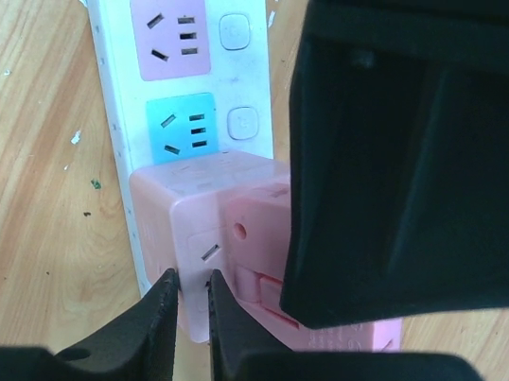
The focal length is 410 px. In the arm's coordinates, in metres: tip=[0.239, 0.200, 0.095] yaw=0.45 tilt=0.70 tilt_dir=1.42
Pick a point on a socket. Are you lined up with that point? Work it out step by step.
Socket: pixel (169, 21)
Going straight down, the gripper lands at: (140, 226)
Offset right in the image ≈ 0.013 m
Offset up in the image ≈ 0.094 m
Image right, in the arm's axes = (cos(yaw), sin(yaw)) = (cos(0.45), sin(0.45)) = (0.900, 0.435)
Image up, in the arm's axes = (-sin(yaw), cos(yaw)) = (-0.435, 0.900)
Move = offset right × image right + offset up × image up = 0.013 × (0.900, 0.435) + 0.094 × (-0.435, 0.900) = (-0.029, 0.090) m
Goal = tip + move = (0.239, 0.200) + (-0.029, 0.090) = (0.210, 0.290) m
Distance to move = √((-0.029)² + 0.090²) = 0.095 m
Lined up (within 0.02 m)? 0.095 ≥ 0.02, so no
